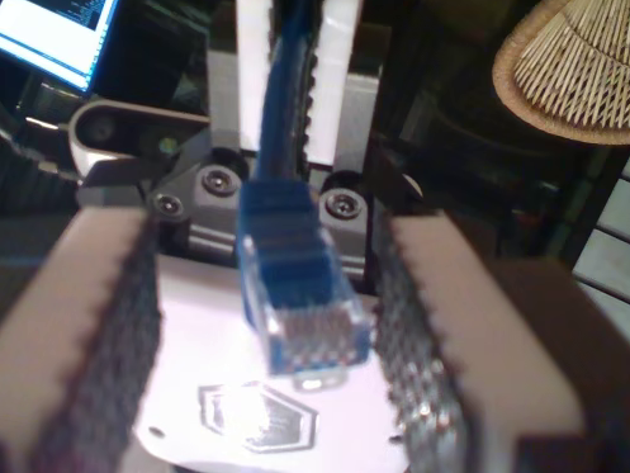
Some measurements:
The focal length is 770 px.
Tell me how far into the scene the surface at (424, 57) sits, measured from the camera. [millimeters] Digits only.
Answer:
2659
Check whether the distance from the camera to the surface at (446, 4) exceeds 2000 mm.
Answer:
Yes
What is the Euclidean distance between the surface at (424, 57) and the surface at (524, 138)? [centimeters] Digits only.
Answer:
43.3
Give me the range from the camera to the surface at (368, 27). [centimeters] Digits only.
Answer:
17.0
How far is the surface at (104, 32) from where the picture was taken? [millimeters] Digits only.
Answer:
2171
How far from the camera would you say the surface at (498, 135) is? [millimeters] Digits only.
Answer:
2639
